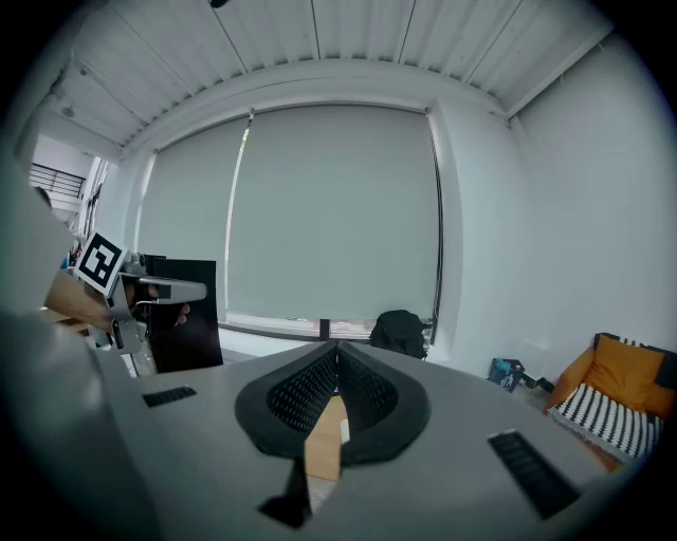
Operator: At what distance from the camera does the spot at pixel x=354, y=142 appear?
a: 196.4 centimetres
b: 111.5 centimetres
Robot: b
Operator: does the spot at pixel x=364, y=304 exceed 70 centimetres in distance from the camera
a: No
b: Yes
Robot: b
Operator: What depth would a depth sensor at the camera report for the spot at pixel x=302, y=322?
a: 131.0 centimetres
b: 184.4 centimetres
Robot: a
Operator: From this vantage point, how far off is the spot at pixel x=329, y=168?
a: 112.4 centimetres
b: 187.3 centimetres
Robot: a
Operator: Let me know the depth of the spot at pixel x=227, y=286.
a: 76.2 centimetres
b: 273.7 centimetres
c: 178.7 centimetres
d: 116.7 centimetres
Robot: d
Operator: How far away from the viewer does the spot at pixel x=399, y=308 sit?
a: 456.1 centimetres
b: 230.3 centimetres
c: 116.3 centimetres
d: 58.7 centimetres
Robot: c
